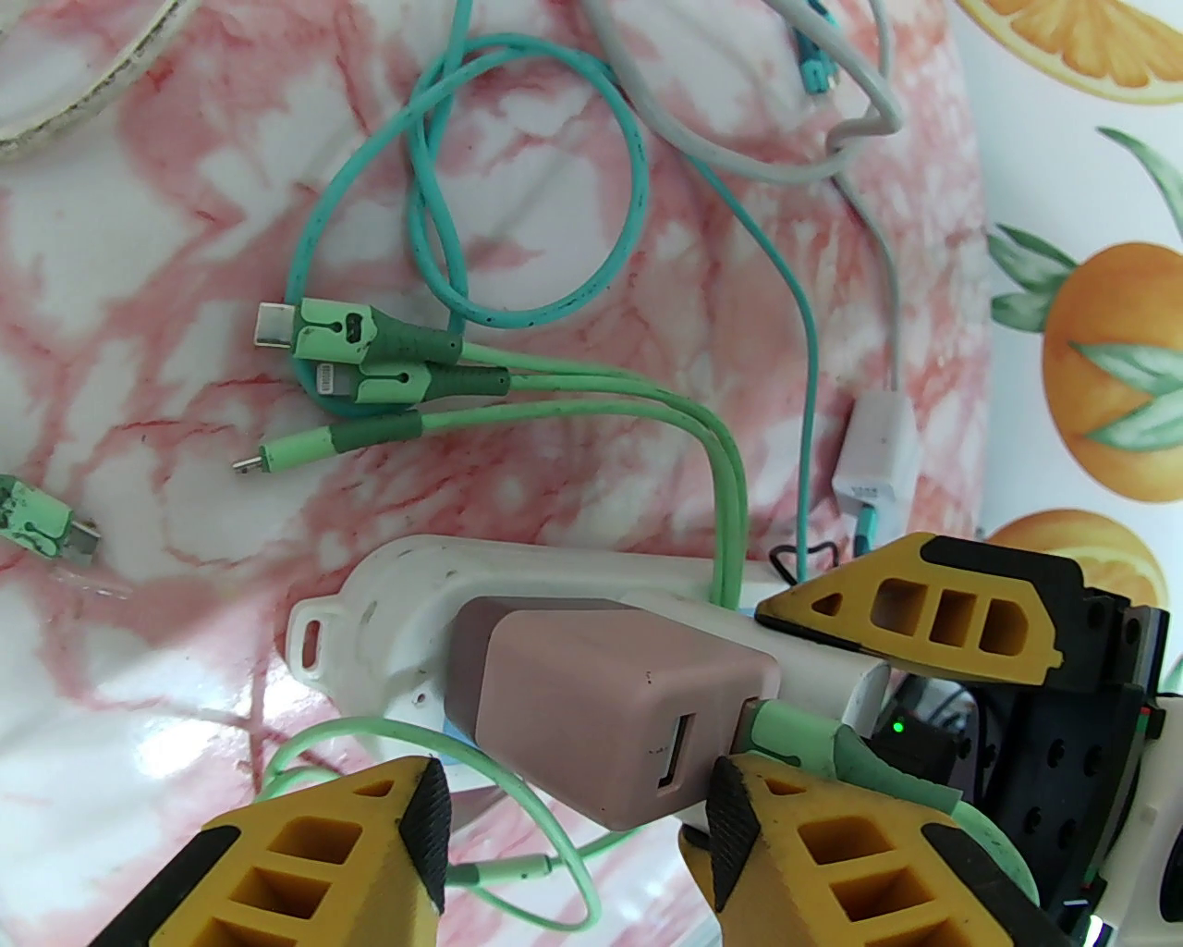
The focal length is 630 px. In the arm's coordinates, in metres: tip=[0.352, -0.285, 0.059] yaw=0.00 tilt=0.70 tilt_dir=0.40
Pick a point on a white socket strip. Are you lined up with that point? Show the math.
White socket strip: pixel (388, 594)
Spot straight below the gripper: (541, 764)
Offset right in the picture: about -0.007 m
Offset up in the picture: about 0.019 m
Picture right, in the arm's axes = (cos(yaw), sin(yaw)) = (cos(0.00), sin(0.00)) = (1.000, 0.000)
Picture up, in the arm's axes = (-sin(yaw), cos(yaw)) = (0.000, 1.000)
Move = offset right * picture right + offset up * picture up = -0.007 * (1.000, 0.000) + 0.019 * (0.000, 1.000) = (-0.007, 0.019) m
Target = tip + move = (0.352, -0.285) + (-0.007, 0.019) = (0.345, -0.266) m
Length of the move = sqrt((-0.007)^2 + 0.019^2) = 0.02025 m
Lined up (within 0.02 m)? 0.02025 >= 0.02, so no
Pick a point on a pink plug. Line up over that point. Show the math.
Pink plug: pixel (601, 704)
Spot straight below the gripper: (541, 764)
Offset right in the picture: about 0.000 m
Offset up in the picture: about 0.018 m
Picture right, in the arm's axes = (cos(yaw), sin(yaw)) = (cos(0.00), sin(0.00)) = (1.000, 0.000)
Picture up, in the arm's axes = (-sin(yaw), cos(yaw)) = (0.000, 1.000)
Move = offset right * picture right + offset up * picture up = 0.000 * (1.000, 0.000) + 0.018 * (0.000, 1.000) = (0.000, 0.018) m
Target = tip + move = (0.352, -0.285) + (0.000, 0.018) = (0.352, -0.267) m
Length of the move = sqrt(0.000^2 + 0.018^2) = 0.018 m
Lined up already (within 0.02 m)? 0.018 < 0.02, so yes
